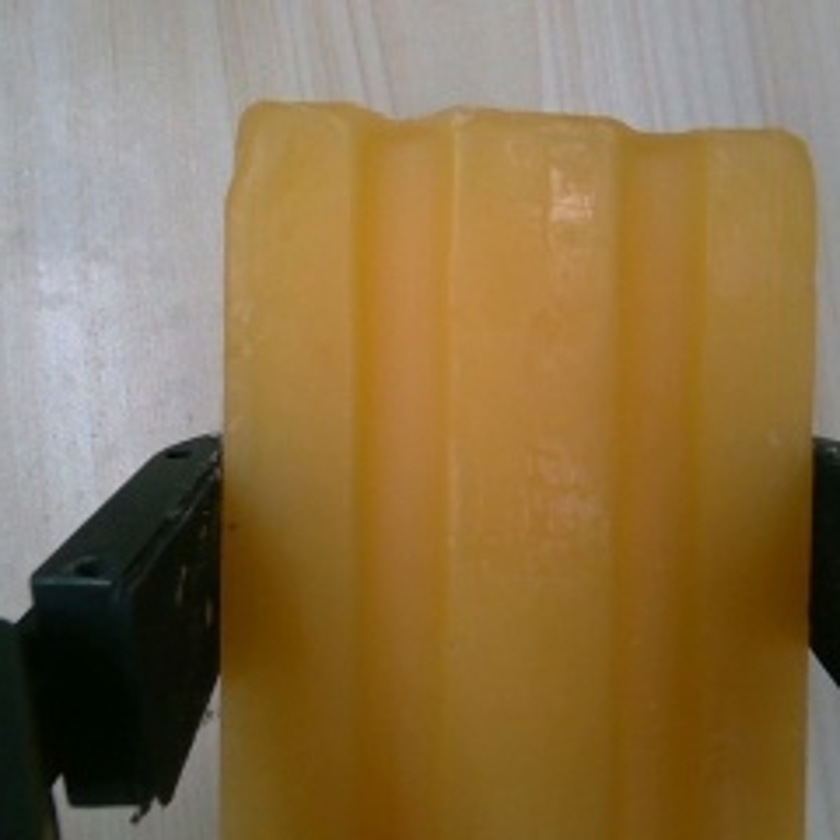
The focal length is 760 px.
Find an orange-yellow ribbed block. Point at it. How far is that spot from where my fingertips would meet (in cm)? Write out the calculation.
Where the fingertips would meet: pixel (499, 478), depth ≈ 11.2 cm
Orange-yellow ribbed block: pixel (519, 278), depth ≈ 8.2 cm
Forward = object depth − fingertip depth = 8.2 − 11.2 = -3.0 cm
Right of the fingertips ≈ 0.0 cm
Down from the fingertips ≈ -2.4 cm
Distance = √(forward² + right² + down²) = √((-3.0)² + 0.0² + (-2.4)²) = 3.8 cm
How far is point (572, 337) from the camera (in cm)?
8.2
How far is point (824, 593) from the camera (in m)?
0.087
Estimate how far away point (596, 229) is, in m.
0.083
